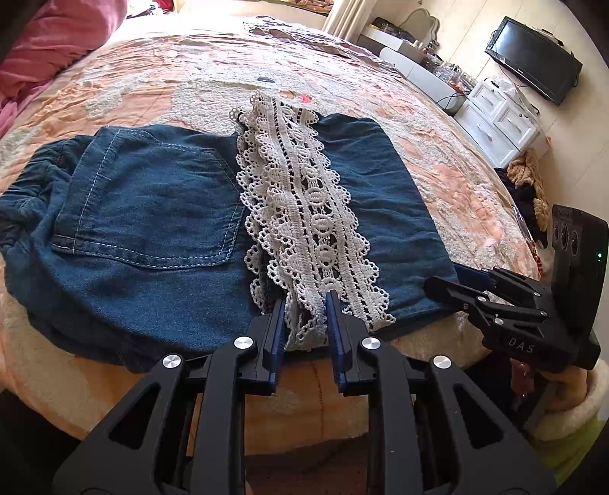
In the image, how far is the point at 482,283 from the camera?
16.7cm

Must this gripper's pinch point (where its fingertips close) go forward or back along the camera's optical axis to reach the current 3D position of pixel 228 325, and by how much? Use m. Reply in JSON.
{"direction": "back", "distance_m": 0.030}

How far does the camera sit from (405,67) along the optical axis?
1.462 metres

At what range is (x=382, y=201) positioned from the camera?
178 mm

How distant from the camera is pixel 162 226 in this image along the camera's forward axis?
10.9cm

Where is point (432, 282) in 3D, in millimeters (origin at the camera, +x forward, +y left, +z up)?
(154, -95, -29)

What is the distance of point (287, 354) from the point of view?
117 millimetres

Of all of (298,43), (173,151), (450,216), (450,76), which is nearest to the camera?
(173,151)

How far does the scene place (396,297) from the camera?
143mm

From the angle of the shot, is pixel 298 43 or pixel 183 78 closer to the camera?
pixel 183 78

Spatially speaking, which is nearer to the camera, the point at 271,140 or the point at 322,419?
the point at 322,419

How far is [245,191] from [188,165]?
0.049 metres

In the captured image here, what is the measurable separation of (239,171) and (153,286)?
0.098 meters

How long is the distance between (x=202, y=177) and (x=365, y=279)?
0.125m

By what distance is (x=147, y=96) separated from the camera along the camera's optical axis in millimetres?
212

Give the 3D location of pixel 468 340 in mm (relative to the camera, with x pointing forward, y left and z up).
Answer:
(171, -158, -94)

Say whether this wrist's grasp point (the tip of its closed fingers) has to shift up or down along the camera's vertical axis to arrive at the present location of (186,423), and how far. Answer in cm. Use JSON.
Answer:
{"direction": "down", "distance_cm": 2.2}

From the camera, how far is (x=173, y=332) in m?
0.087

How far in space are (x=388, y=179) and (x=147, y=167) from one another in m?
0.200

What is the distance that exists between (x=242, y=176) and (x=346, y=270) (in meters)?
0.088

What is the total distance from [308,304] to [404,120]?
0.461m

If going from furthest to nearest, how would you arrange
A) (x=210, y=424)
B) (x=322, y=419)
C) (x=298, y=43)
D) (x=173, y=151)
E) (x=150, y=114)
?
(x=298, y=43)
(x=150, y=114)
(x=173, y=151)
(x=322, y=419)
(x=210, y=424)

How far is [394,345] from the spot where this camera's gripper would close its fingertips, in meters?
0.072

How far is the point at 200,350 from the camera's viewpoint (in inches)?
3.48

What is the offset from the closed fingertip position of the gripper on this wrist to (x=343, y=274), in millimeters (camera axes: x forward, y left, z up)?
(1, -23, 17)

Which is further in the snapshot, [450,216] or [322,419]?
[450,216]

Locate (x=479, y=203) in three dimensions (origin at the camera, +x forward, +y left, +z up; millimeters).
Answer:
(323, -307, 69)
